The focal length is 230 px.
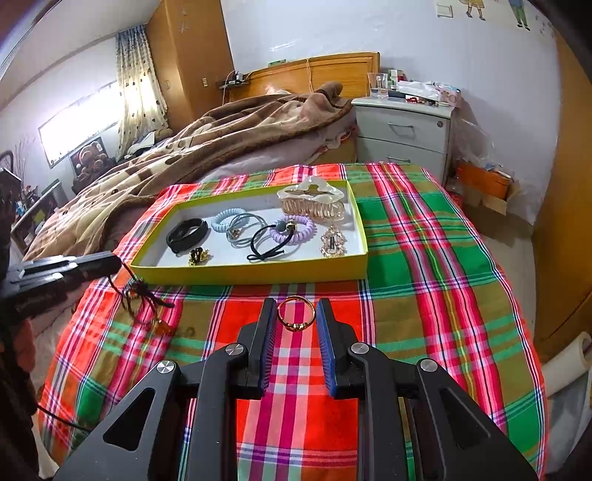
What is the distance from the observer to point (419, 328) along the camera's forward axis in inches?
6.36

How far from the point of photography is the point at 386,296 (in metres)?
0.19

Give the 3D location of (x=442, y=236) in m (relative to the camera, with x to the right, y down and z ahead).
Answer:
(0.177, -0.014, 0.232)

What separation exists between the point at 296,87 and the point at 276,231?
1.48 meters

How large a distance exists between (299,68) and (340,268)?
1.56 meters

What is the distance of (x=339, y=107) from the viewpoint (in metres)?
0.83

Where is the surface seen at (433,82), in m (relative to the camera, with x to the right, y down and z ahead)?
(0.721, -0.859, 0.775)

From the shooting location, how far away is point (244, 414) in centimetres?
13.1

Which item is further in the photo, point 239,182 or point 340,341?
point 239,182

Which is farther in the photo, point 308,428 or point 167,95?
point 167,95

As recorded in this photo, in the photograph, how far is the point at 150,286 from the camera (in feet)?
0.80

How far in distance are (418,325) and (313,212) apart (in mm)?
176

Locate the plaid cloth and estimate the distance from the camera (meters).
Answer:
(425, 258), 0.213 meters

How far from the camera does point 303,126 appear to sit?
732mm

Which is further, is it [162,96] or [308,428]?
[162,96]

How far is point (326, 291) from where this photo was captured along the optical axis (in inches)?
8.24

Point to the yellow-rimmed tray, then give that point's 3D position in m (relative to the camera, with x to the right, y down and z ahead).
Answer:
(255, 276), at (-0.038, 0.027, 0.215)

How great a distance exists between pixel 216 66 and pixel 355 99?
1634 millimetres

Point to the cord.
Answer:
(142, 292)

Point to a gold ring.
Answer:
[296, 314]

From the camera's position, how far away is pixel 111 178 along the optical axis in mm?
894
